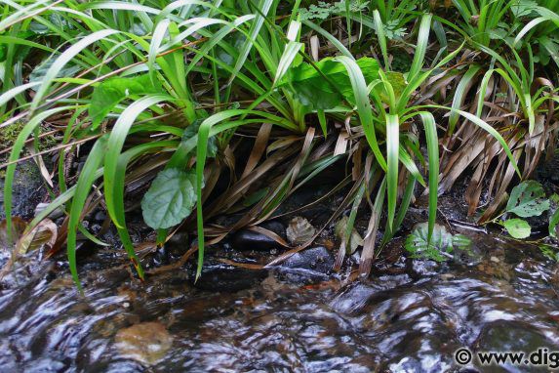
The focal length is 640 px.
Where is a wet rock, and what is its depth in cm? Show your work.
Location: (226, 277)
Edges: (190, 277), (267, 275)
Size in pixels = √((267 - 190)² + (277 - 275)²) = 77 px
Physical size ≈ 7.6 cm
Depth = focal length · physical size / size in pixels = 640 · 7.6 / 77 = 63.2 cm
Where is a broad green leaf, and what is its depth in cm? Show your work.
Location: (329, 85)
Edges: (293, 91), (378, 71)
Size in pixels = √((378 - 293)² + (91 - 71)²) = 87 px
Physical size ≈ 8.5 cm
Depth = focal length · physical size / size in pixels = 640 · 8.5 / 87 = 62.5 cm
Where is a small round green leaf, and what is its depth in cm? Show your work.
Location: (169, 198)
Edges: (150, 226), (187, 172)
Size in pixels = √((187 - 150)² + (226 - 172)²) = 65 px
Physical size ≈ 6.2 cm
Depth = focal length · physical size / size in pixels = 640 · 6.2 / 65 = 61.0 cm
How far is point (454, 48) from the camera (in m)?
0.819
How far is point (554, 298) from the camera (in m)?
0.601
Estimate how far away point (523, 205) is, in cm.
70.4
